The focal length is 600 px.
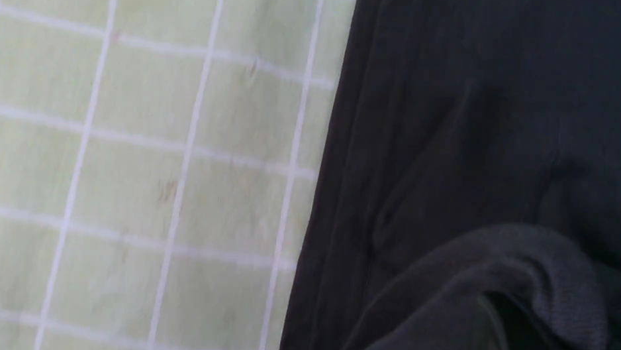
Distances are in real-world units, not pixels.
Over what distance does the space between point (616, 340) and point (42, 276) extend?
0.735 feet

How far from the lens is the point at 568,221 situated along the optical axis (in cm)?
26.0

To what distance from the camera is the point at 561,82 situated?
26.7 centimetres

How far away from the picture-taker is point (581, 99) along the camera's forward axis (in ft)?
0.875

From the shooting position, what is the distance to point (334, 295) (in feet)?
0.837

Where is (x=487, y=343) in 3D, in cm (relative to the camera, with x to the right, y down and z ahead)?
(3.1, 2.9, 10.4)

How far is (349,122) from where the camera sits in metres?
0.267

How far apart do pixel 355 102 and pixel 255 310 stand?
0.334 feet

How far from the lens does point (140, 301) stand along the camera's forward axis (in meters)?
0.251

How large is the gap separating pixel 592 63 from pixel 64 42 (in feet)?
0.753

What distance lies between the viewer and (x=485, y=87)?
264 mm

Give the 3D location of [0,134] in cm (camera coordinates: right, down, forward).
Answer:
(-13.1, -1.7, 25.1)

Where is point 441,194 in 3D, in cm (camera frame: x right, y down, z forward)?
(5.6, 0.8, 25.7)

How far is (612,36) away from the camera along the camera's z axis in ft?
0.890

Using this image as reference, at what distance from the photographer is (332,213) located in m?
0.262

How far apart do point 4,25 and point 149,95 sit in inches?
2.64

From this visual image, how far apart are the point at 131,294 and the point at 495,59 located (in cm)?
18.7

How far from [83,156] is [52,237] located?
1.44 inches
